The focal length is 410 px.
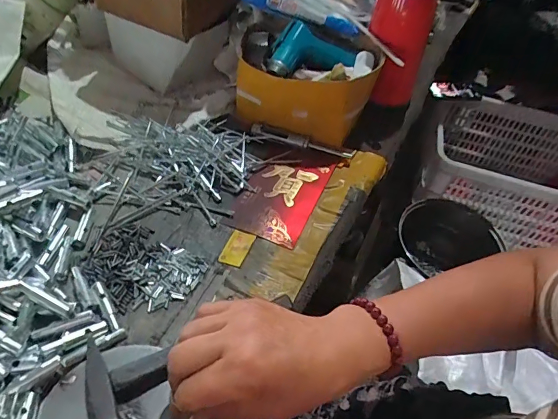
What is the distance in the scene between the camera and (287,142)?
53.3 centimetres

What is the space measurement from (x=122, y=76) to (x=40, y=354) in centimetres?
44.6

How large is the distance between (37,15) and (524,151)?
57.39 inches

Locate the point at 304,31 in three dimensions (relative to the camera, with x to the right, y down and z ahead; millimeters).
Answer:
(32, -228, 520)

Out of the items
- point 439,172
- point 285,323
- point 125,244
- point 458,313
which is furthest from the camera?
point 439,172

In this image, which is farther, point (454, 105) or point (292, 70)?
point (454, 105)

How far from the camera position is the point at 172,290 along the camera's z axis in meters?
0.381

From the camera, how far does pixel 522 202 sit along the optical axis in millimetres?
1098

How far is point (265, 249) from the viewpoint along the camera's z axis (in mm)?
424

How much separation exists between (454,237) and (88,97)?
1030 mm

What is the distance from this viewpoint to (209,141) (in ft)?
1.636

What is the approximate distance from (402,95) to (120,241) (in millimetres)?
436

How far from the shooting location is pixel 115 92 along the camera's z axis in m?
0.601

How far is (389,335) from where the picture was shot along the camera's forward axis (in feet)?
0.993

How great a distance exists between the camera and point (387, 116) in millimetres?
642

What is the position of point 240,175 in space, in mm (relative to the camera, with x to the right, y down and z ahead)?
(-45, -40, 483)

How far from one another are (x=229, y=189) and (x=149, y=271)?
13.9cm

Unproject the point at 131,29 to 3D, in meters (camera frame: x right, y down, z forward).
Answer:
(-0.208, -0.254, 0.573)

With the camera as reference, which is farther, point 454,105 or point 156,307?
point 454,105

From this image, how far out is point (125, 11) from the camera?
1.743 ft

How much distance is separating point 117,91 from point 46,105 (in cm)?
9.7

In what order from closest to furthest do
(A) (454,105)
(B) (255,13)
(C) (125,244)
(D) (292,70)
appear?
1. (C) (125,244)
2. (D) (292,70)
3. (B) (255,13)
4. (A) (454,105)

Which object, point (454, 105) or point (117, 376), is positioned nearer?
point (117, 376)
